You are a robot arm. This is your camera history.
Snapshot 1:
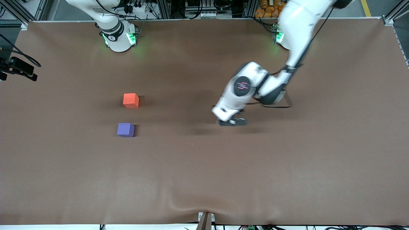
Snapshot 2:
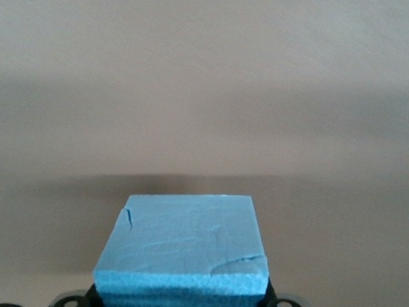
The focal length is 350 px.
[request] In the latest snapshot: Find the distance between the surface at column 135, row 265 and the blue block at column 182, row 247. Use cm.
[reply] Approximately 1.9 cm.
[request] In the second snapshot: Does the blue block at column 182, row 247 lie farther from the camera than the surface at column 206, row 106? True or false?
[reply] False.
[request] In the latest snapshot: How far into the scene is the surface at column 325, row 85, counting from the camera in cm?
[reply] Approximately 21.8 cm.
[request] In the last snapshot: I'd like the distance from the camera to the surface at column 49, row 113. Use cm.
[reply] Approximately 21.3 cm.
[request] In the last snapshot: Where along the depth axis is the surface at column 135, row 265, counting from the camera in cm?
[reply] Approximately 12.5 cm.
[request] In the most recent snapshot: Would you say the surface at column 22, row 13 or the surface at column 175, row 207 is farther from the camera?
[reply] The surface at column 22, row 13.
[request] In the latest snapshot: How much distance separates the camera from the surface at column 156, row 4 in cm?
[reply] Approximately 20.2 cm.
